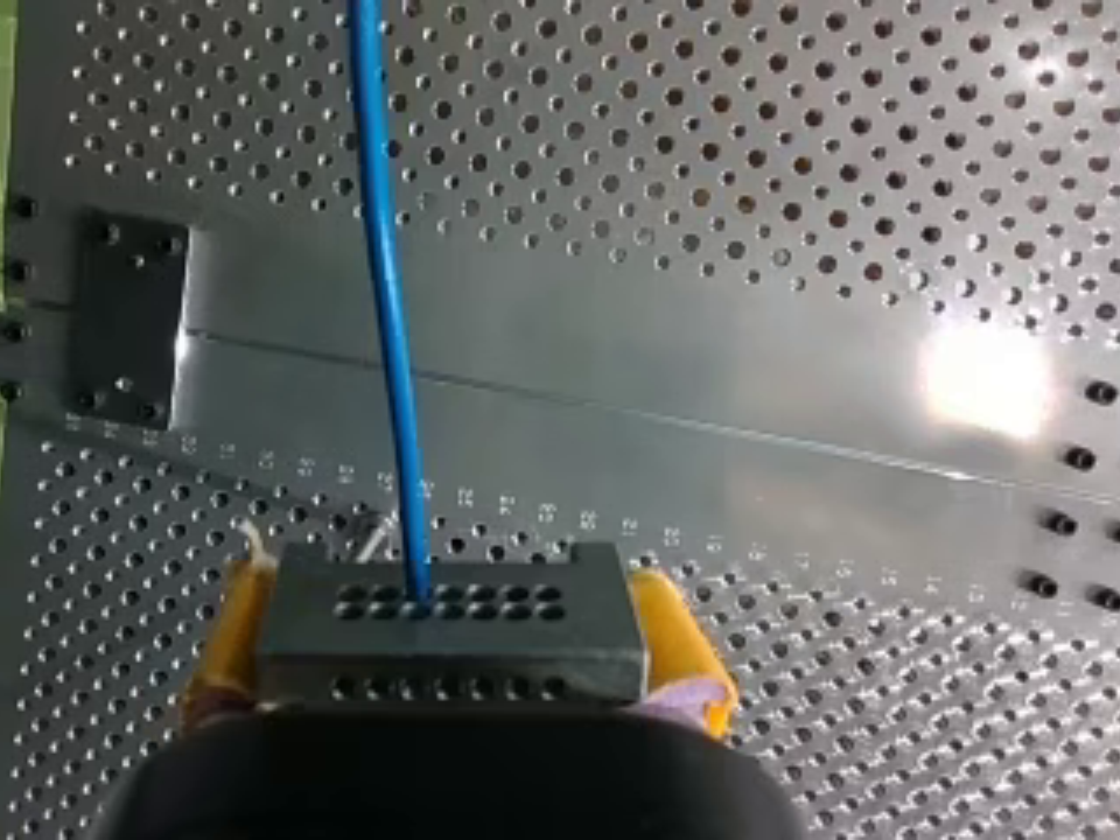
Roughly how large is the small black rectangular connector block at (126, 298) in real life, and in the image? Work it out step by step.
Physical size ≈ 9.6 cm
Edge pixels: (114, 417), (135, 218)
Size in pixels = √((135 - 114)² + (417 - 218)²) = 200 px
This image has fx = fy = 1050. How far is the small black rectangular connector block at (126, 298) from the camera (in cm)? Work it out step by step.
Depth = focal length × physical size / size in pixels = 1050 × 9.6 / 200 = 50.4 cm
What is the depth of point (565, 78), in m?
0.466
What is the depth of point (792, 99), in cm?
45.7
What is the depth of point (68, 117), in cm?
49.6
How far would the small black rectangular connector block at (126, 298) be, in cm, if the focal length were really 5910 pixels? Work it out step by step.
Depth = focal length × physical size / size in pixels = 5910 × 9.6 / 200 = 283.7 cm
